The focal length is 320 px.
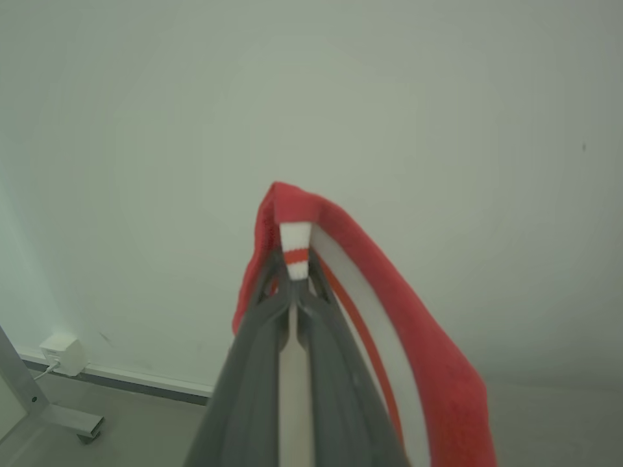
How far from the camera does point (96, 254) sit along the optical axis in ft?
1.882

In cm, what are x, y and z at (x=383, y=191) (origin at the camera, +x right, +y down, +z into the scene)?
(9.8, -5.9, 45.3)

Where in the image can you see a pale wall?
[383, 97]

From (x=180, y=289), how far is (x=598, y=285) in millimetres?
654

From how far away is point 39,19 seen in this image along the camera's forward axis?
432 millimetres

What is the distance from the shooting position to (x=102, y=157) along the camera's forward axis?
50.2 centimetres

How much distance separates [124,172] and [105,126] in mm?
77

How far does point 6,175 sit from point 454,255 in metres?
0.819

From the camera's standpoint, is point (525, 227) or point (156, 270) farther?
point (156, 270)

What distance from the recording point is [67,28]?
0.433 metres

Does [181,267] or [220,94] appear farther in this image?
[181,267]

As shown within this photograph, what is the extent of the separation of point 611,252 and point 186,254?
0.626 m

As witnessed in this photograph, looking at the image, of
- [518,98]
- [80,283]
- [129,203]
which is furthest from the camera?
[80,283]

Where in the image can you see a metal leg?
(12, 369)

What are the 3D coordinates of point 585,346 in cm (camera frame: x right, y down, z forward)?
(40.5, 16.8, 48.2)

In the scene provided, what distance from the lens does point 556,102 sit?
1.272 feet

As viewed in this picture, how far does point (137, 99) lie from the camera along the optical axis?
1.503ft

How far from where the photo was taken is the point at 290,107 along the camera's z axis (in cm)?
43.3

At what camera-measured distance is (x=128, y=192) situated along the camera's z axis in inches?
20.33
